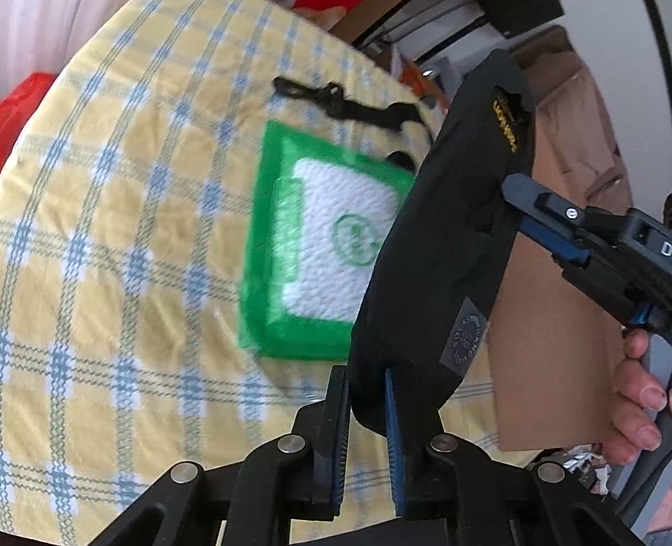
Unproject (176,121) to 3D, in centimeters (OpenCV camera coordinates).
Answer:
(-8.7, -8.2, 16.3)

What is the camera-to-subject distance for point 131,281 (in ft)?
0.425

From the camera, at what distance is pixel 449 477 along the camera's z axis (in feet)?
0.215

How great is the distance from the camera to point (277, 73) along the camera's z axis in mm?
226

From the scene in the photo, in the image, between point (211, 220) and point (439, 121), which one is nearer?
point (211, 220)

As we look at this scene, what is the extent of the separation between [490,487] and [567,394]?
0.236m

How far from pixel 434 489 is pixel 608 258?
0.132 metres

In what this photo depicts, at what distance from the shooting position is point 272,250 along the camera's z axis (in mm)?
175

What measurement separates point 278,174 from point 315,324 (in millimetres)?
85

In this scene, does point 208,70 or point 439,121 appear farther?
point 439,121

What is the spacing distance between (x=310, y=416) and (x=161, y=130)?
6.09 inches

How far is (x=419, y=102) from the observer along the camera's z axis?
365 mm

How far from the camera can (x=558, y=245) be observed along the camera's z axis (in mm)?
166

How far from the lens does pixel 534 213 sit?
5.77 inches

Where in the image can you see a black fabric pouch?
(448, 240)

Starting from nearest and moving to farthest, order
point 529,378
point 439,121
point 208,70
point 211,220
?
point 211,220 < point 208,70 < point 529,378 < point 439,121

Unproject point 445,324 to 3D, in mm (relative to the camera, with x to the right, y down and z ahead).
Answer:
(47, 22, 144)

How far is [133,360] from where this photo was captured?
12.1 centimetres
